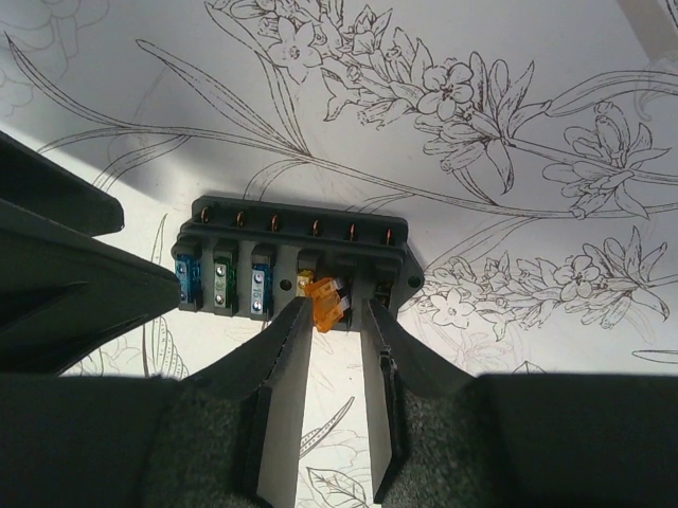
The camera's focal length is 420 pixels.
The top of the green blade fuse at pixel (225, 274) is 2.8 cm above the table.
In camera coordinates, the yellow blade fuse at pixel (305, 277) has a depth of 16.3 cm.
